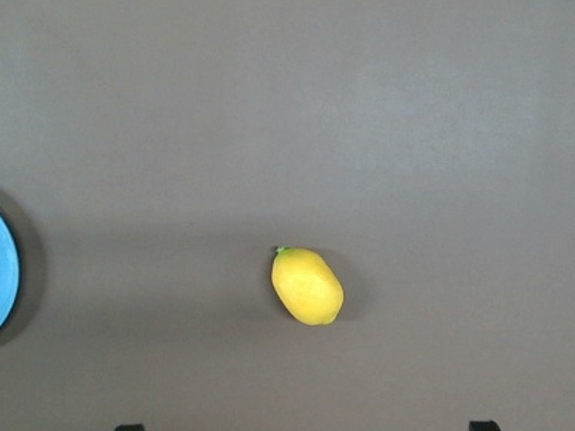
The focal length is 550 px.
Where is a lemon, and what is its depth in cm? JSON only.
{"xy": [308, 288], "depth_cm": 54.7}
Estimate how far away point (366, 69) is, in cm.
57.8
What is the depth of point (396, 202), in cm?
59.4
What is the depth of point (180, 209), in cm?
59.1
